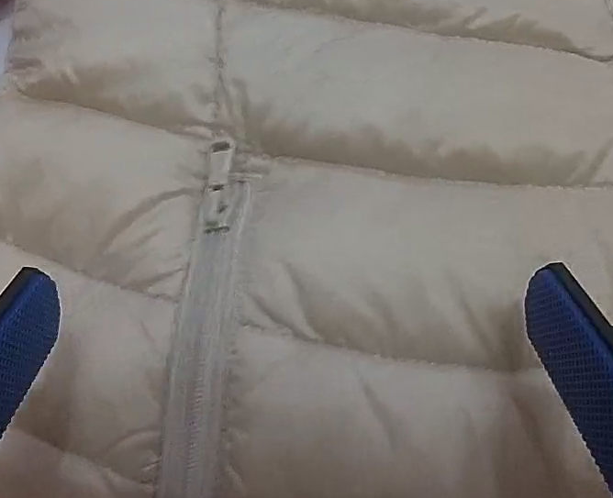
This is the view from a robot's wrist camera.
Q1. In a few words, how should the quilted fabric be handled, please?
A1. Grip gently; avoid snagging it.

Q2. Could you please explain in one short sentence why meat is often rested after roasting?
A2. Resting helps the meat keep its juices when it is cut.

Q3. From the camera, how far is the beige puffer jacket near (432, 31)?
A3. 15.6 cm

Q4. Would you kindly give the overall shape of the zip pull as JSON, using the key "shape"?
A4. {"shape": "elongated"}

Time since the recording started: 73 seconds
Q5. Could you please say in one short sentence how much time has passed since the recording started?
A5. 73 seconds have passed since the recording started.

Q6. How much greater is the camera distance to the pocket zipper near (218, 192) than to the spot at (474, 345)?
A6. 2.0 cm

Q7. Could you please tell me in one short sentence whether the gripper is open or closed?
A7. The gripper is open.

